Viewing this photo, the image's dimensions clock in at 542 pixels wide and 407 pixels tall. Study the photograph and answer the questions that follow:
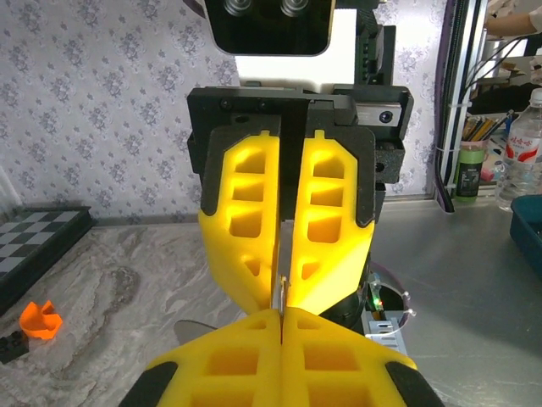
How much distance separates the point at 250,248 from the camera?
104 millimetres

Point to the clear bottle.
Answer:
[526,149]

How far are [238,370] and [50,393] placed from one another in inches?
19.24

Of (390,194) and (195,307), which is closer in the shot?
(195,307)

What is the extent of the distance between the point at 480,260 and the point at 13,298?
79.4cm

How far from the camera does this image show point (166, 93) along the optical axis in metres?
0.670

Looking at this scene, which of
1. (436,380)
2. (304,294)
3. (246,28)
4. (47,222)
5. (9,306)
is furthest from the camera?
(47,222)

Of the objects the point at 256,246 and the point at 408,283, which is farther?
the point at 408,283

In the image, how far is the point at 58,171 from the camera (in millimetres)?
778

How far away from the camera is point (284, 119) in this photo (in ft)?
0.457

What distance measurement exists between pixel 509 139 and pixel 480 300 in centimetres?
32.0

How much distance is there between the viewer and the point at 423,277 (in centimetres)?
52.7

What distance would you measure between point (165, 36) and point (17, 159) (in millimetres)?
474

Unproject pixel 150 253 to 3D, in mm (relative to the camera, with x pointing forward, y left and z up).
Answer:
(653, 246, -96)

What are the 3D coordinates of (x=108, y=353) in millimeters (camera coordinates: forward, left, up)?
(462, 233, -209)

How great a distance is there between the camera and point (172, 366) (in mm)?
63

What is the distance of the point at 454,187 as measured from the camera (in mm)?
692

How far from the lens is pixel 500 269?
0.525 metres
